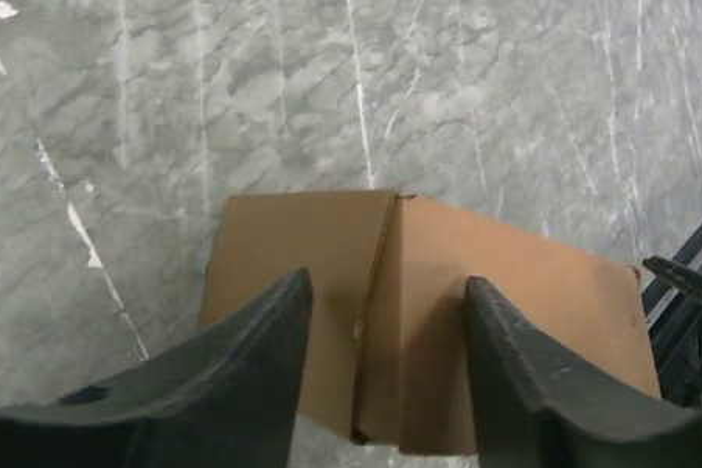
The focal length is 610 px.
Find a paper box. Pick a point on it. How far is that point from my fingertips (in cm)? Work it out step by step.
Where the fingertips would meet: at (385, 287), depth ~ 14.9 cm
Paper box: at (389, 257), depth ~ 14.4 cm
Ahead = object depth - fingertip depth = 14.4 - 14.9 = -0.5 cm
Right of the fingertips ~ 0.1 cm
Down from the fingertips ~ -0.8 cm
Distance = sqrt(ahead**2 + right**2 + down**2) = sqrt((-0.5)**2 + 0.1**2 + (-0.8)**2) = 0.9 cm
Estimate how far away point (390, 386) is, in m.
0.133
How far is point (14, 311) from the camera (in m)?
0.183
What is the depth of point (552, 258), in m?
0.180
